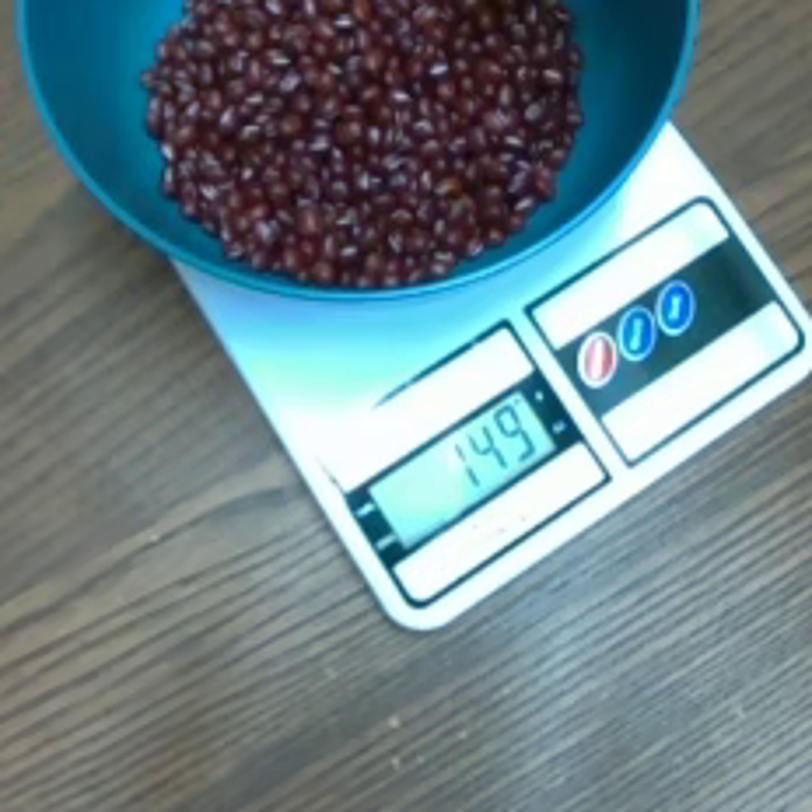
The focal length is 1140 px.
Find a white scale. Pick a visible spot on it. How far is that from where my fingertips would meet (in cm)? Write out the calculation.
Where the fingertips would meet: pixel (444, 657), depth ≈ 9.5 cm
White scale: pixel (484, 407), depth ≈ 33.2 cm
Forward = object depth − fingertip depth = 33.2 − 9.5 = 23.7 cm
Right of the fingertips ≈ 0.9 cm
Down from the fingertips ≈ 1.1 cm
Total distance = √(forward² + right² + down²) = √(23.7² + 0.9² + 1.1²) = 23.7 cm
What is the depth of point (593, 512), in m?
0.327
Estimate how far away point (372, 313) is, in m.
0.335
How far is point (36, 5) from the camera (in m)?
0.280
